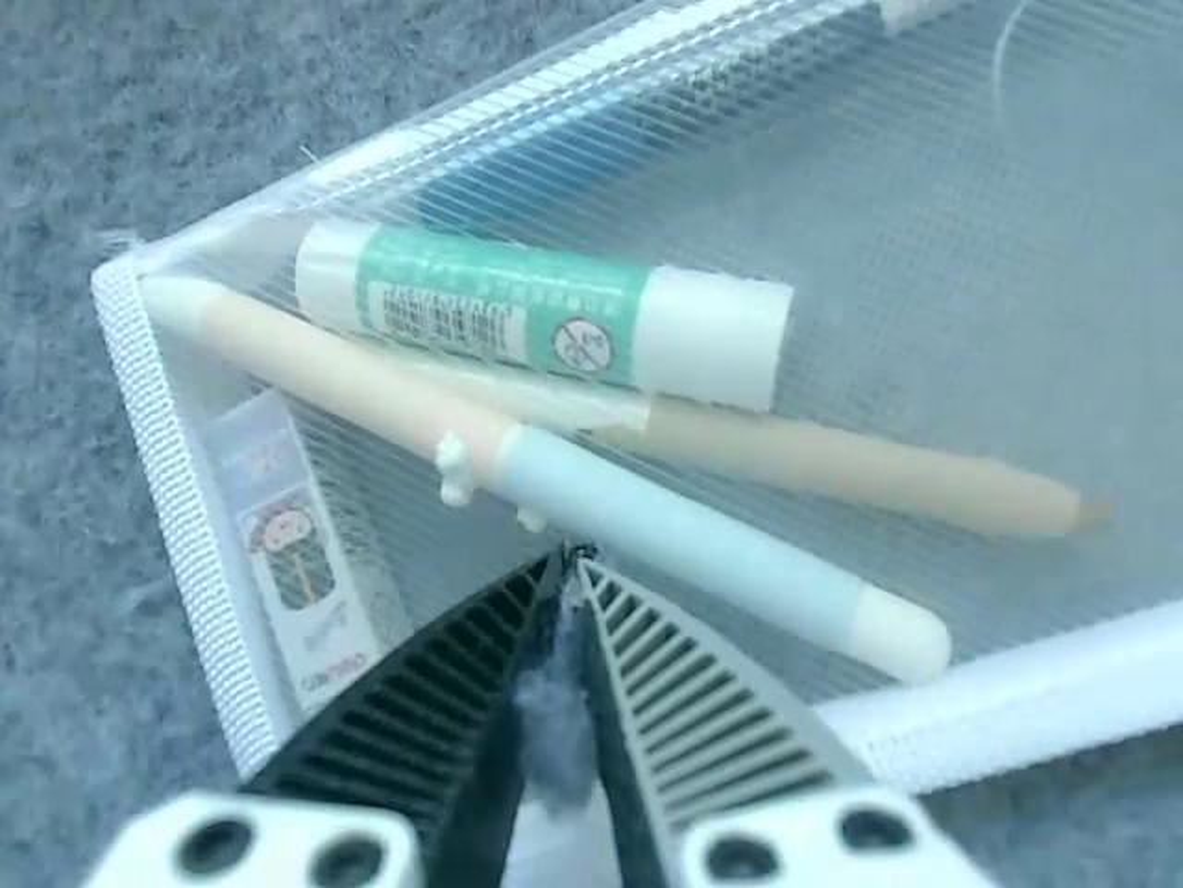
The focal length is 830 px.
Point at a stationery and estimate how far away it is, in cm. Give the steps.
Position in the image: (538, 333)
Opposite edges: (294, 268), (779, 349)
Size in pixels = sqrt((779 - 294)^2 + (349 - 268)^2) = 492 px
Actual size ≈ 9.6 cm
Distance = focal length * actual size / size in pixels = 830 * 9.6 / 492 = 16.2 cm
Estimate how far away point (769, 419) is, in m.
0.146
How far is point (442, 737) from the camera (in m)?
0.091
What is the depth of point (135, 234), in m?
0.179
